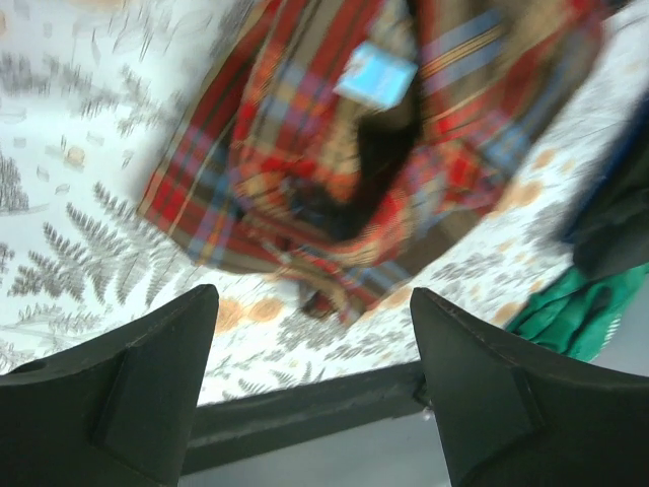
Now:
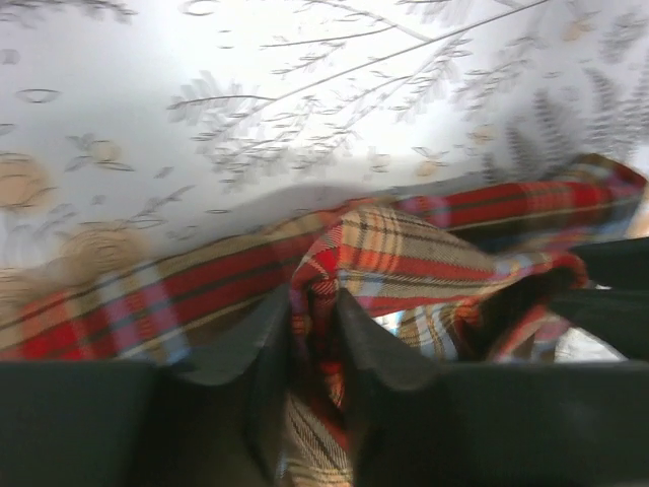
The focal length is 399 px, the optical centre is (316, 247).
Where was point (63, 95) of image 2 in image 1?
out of view
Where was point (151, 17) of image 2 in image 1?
out of view
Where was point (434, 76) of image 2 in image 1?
out of view
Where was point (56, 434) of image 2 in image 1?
on the gripper
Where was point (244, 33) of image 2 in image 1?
out of view
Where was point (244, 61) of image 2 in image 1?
out of view
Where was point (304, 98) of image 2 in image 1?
out of view
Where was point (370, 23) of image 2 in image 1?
out of view
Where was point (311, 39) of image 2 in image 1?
out of view
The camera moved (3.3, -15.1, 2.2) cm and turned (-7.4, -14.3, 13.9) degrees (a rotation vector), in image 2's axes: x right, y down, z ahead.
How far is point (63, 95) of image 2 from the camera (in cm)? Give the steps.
In image 1: out of view, so can't triangulate
Depth ≈ 12.0 cm
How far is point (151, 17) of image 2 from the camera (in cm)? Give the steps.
In image 1: out of view, so can't triangulate
Depth ≈ 11.8 cm
